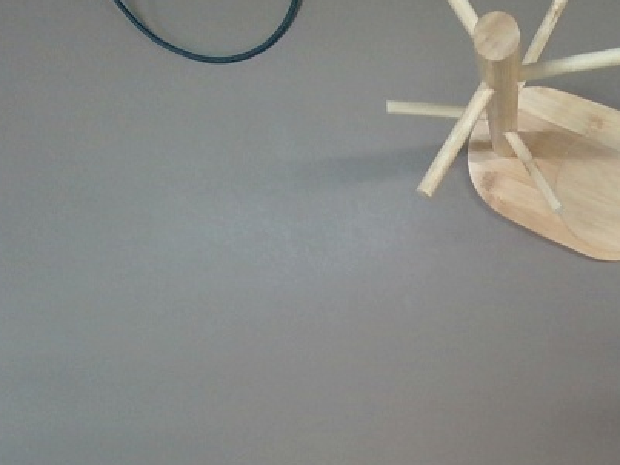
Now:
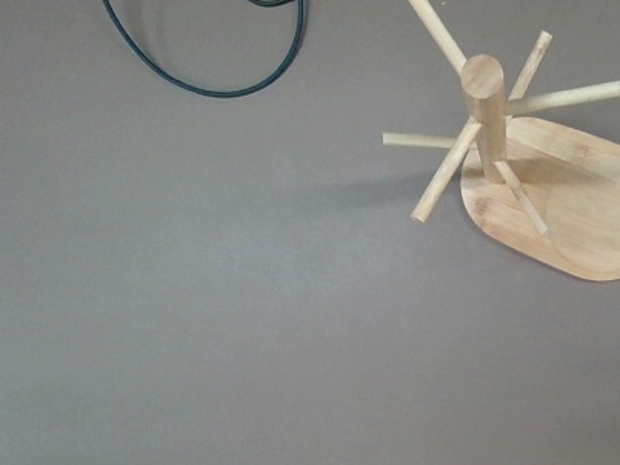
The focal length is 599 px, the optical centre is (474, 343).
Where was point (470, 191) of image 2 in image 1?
[477, 165]
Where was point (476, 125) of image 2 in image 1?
[488, 91]
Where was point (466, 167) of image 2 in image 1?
[474, 139]
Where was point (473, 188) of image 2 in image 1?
[480, 162]
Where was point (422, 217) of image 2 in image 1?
[429, 191]
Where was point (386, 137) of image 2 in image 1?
[391, 106]
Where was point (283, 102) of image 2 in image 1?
[281, 68]
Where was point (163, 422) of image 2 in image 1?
[159, 403]
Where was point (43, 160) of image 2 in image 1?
[29, 128]
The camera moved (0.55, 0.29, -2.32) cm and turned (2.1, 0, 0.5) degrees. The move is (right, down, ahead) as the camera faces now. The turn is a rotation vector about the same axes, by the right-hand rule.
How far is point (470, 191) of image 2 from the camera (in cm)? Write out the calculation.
Same point in image 1: (477, 165)
Lens distortion: small
With the camera's turn undone = (477, 165) rotated by (-2.1, 0, -0.5) degrees = (476, 189)
Disparity in x = 476 - 470 = 6 px, too small to triangulate
Depth by eye ≈ 61.1 cm
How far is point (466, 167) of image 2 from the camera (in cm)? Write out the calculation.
Same point in image 1: (474, 139)
Lens distortion: small
With the camera's turn undone = (474, 139) rotated by (-2.1, 0, -0.5) degrees = (472, 163)
Disparity in x = 472 - 466 = 6 px, too small to triangulate
Depth by eye ≈ 61.0 cm
